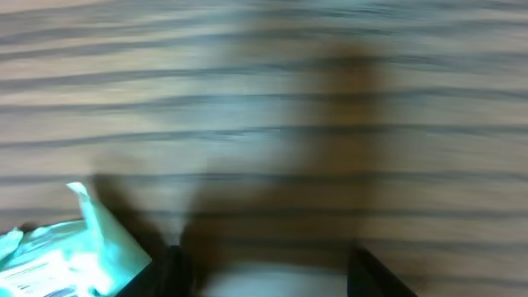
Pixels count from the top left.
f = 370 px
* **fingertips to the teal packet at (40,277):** 6 cm
